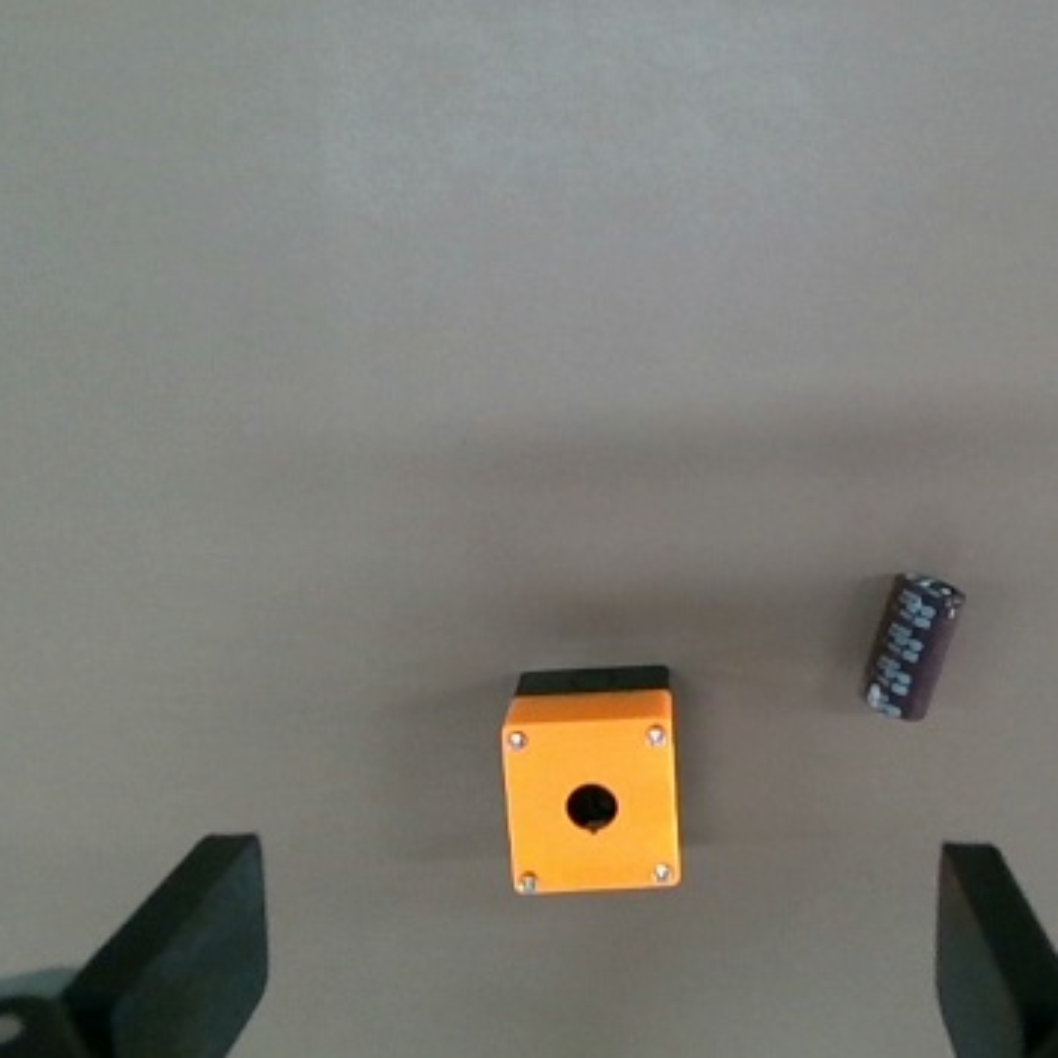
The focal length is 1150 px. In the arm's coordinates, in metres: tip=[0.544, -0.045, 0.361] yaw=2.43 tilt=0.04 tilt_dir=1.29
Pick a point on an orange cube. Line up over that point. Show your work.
Orange cube: at (592, 786)
Going straight down, the gripper lands at: (642, 462)
Error right in the picture ≈ -0.024 m
Error up in the picture ≈ -0.137 m
Picture right, in the arm's axes = (cos(yaw), sin(yaw)) = (cos(2.43), sin(2.43)) = (-0.757, 0.653)
Picture up, in the arm's axes = (-sin(yaw), cos(yaw)) = (-0.653, -0.757)
Move = error right × picture right + error up × picture up = -0.024 × (-0.757, 0.653) + (-0.137) × (-0.653, -0.757) = (0.108, 0.088) m
New position = tip + move = (0.544, -0.045) + (0.108, 0.088) = (0.652, 0.043) m
Length of the move = √(0.108² + 0.088²) = 0.139 m
Lined up to begin with (within 0.02 m)? 0.139 ≥ 0.02, so no
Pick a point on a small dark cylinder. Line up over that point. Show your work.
Small dark cylinder: at (916, 643)
Going straight down, the gripper lands at: (642, 462)
Error right in the picture ≈ 0.124 m
Error up in the picture ≈ -0.084 m
Picture right, in the arm's axes = (cos(yaw), sin(yaw)) = (cos(2.43), sin(2.43)) = (-0.757, 0.653)
Picture up, in the arm's axes = (-sin(yaw), cos(yaw)) = (-0.653, -0.757)
Move = error right × picture right + error up × picture up = 0.124 × (-0.757, 0.653) + (-0.084) × (-0.653, -0.757) = (-0.039, 0.145) m
New position = tip + move = (0.544, -0.045) + (-0.039, 0.145) = (0.505, 0.100) m
Length of the move = √((-0.039)² + 0.145²) = 0.150 m
Lined up to begin with (within 0.02 m)? 0.150 ≥ 0.02, so no
